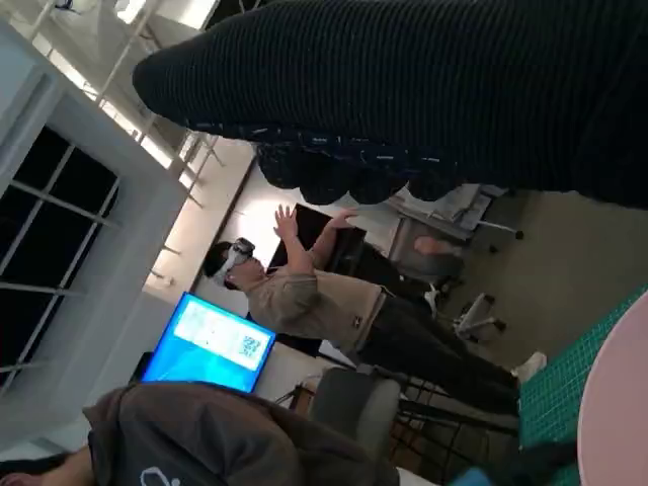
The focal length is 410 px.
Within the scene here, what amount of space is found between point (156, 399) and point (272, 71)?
0.712 metres

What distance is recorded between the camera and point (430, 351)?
1417 millimetres

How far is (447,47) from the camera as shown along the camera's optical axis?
0.070 metres

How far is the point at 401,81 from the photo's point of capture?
0.074m

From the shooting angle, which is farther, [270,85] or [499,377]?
[499,377]

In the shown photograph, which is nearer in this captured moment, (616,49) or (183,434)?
(616,49)

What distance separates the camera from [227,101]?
0.292 ft

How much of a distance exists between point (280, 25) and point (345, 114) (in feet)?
0.077

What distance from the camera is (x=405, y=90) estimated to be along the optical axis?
0.243ft

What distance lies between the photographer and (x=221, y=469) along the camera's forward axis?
0.599 meters

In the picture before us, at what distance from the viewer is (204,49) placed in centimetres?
8.9

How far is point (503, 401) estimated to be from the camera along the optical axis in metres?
1.532

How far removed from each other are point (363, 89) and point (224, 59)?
32 millimetres

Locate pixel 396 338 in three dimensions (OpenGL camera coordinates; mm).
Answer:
(252, -333, -1394)

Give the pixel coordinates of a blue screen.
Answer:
(211,343)

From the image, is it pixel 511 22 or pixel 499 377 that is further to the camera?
pixel 499 377

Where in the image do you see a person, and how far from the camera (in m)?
(334, 298), 1.377 m

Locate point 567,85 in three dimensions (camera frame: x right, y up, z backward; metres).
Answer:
(0.038, 0.024, -0.063)
